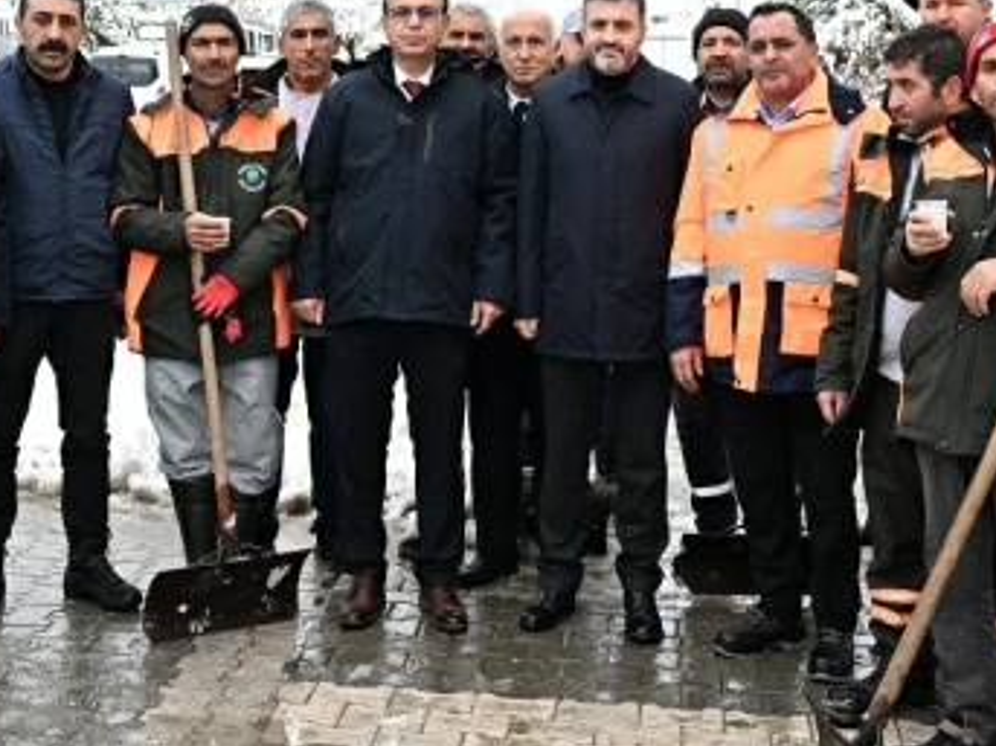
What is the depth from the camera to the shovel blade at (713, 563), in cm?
692.4
